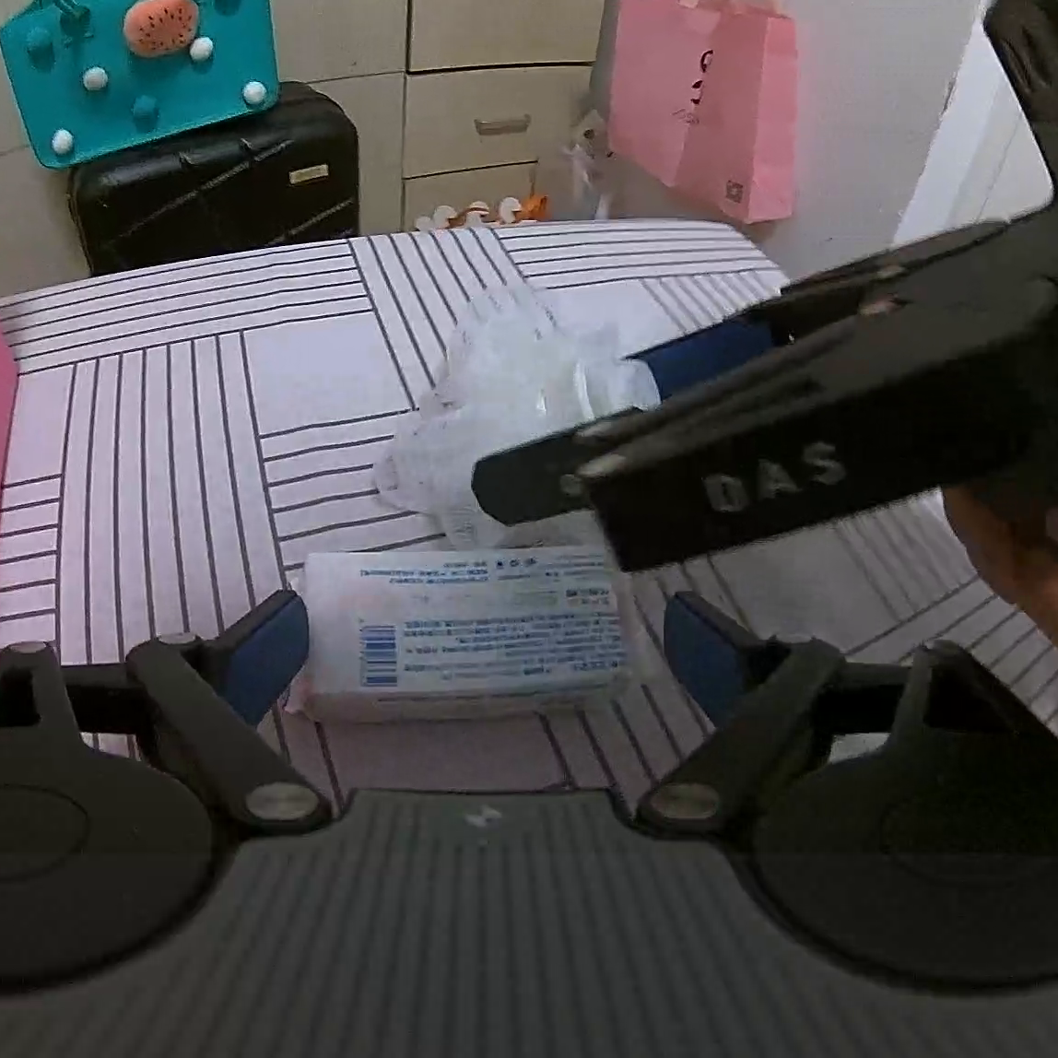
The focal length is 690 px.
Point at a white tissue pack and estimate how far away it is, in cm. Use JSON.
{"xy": [422, 636], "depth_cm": 15.9}
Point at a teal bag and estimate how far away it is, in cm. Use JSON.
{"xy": [140, 45], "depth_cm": 55.4}
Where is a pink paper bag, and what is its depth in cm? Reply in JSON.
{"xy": [703, 95], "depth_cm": 75.8}
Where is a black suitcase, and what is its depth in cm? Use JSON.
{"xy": [268, 178], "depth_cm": 73.3}
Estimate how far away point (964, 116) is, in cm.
52.0
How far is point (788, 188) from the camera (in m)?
0.74
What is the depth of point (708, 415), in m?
0.11
